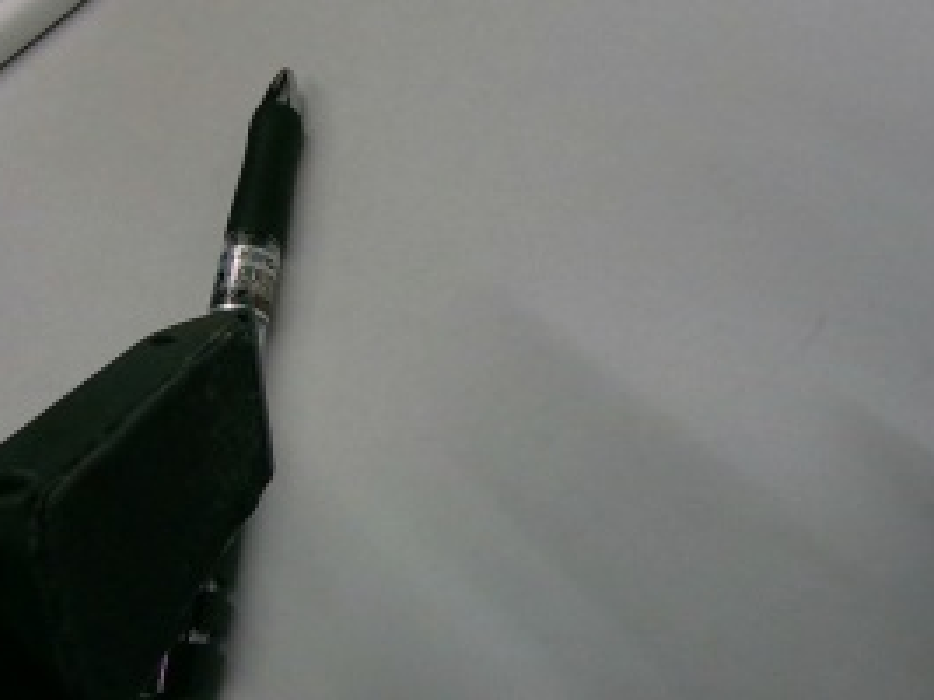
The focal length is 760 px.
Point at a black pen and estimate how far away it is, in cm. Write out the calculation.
Pixel: (257, 229)
Opposite edges: (234, 195), (289, 205)
Span in the image = sqrt((289 - 234)**2 + (205 - 195)**2) = 56 px
Real span ~ 1.1 cm
Distance from the camera = focal length * real span / span in the image = 760 * 1.1 / 56 = 14.9 cm
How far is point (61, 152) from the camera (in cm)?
19.9
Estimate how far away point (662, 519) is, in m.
0.119
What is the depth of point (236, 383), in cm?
8.0
